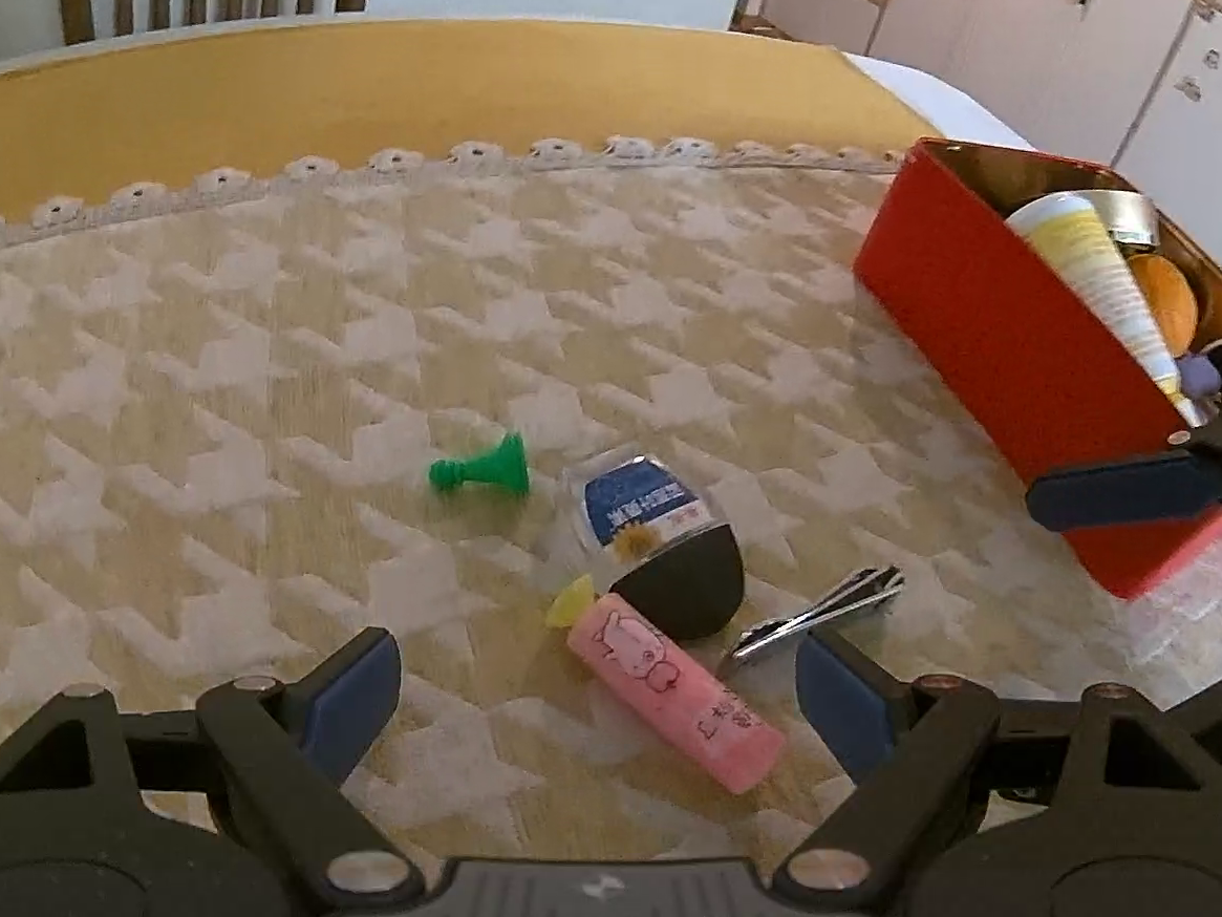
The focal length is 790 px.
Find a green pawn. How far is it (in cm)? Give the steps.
Position in the image: (483, 470)
Endpoints: (430, 465), (528, 465)
Span in pixels = 528 - 430 = 98 px
Physical span ≈ 2.5 cm
Depth = focal length * physical span / span in pixels = 790 * 2.5 / 98 = 20.2 cm
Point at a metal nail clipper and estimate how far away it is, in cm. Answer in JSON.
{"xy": [856, 597], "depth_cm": 19.3}
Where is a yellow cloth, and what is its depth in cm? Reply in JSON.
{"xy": [399, 80], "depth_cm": 34.6}
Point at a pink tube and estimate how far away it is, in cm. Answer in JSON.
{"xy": [677, 694], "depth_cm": 15.9}
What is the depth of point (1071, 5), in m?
1.610
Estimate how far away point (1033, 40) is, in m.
1.766
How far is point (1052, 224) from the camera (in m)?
0.227
